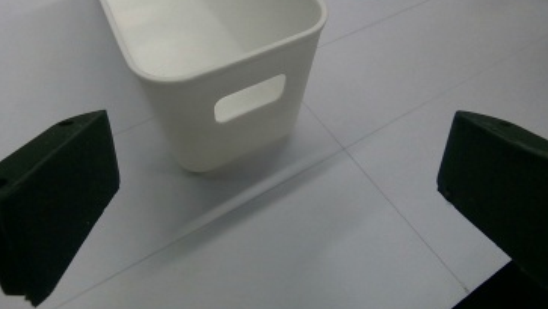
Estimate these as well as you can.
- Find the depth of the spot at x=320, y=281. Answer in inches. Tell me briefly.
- The distance between the lens and the spot at x=320, y=281 is 7.2 in.
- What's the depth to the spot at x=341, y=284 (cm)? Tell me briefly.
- The z-distance from the camera to the spot at x=341, y=284 is 18.2 cm.
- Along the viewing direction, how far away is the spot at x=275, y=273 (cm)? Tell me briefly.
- The spot at x=275, y=273 sits 18.3 cm from the camera.
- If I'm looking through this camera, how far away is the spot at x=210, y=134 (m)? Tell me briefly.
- In this image, the depth of the spot at x=210, y=134 is roughly 0.176 m.
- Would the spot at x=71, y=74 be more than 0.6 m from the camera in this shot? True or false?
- False
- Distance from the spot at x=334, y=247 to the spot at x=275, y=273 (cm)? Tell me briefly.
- As the crow flies, the spot at x=275, y=273 to the spot at x=334, y=247 is 3.7 cm.
